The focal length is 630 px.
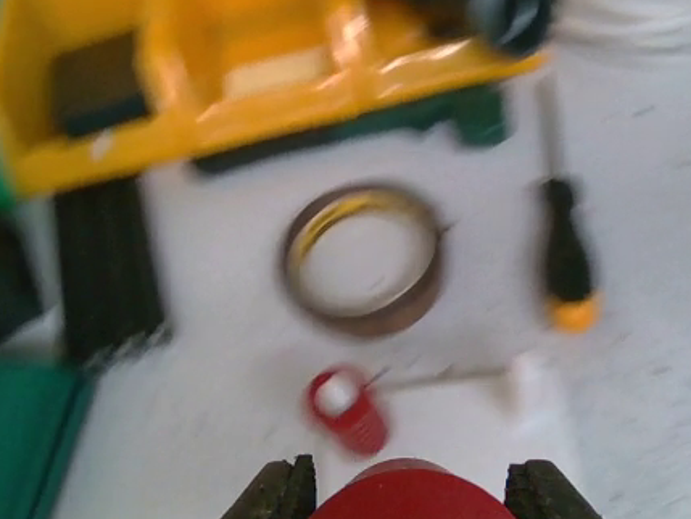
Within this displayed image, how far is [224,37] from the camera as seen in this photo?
1.724 ft

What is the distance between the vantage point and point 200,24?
1.616 ft

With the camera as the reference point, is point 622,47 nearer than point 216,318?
No

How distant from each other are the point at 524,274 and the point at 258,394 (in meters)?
0.17

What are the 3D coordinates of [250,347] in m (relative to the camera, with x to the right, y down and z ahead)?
(-0.054, 0.051, 0.372)

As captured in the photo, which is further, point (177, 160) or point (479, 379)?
point (177, 160)

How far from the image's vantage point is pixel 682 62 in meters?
0.41

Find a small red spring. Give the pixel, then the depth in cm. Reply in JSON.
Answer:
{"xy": [345, 411], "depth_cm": 26.8}

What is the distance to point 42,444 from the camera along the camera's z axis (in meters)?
0.33

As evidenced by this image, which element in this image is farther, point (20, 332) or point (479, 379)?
point (20, 332)

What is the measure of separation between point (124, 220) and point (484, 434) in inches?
10.56

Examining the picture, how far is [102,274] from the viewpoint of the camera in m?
0.40

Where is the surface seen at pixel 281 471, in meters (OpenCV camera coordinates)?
(-0.008, 0.028, 0.084)

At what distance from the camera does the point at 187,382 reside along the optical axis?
0.37 meters

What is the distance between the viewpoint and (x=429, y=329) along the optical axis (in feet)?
1.15

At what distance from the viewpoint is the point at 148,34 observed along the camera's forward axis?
421 millimetres

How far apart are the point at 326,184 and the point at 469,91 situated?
4.42 inches

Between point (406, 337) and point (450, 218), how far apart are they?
84 mm
